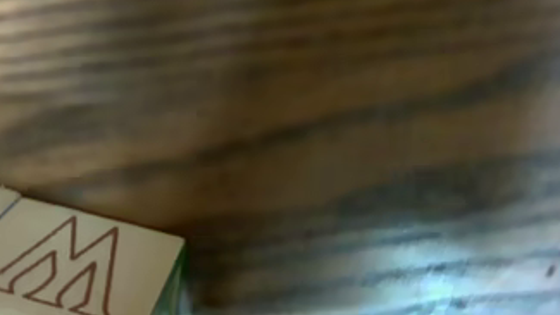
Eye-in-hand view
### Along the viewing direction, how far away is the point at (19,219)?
Roughly 3.5 inches.

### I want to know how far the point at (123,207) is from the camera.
3.7 inches.

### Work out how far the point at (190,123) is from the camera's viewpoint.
Estimated at 3.4 inches.

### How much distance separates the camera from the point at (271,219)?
Maybe 3.6 inches.

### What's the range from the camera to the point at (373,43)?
3.1 inches, roughly.

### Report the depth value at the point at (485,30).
Looks like 3.0 inches.

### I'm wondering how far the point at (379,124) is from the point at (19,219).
Best guess: 2.3 inches.

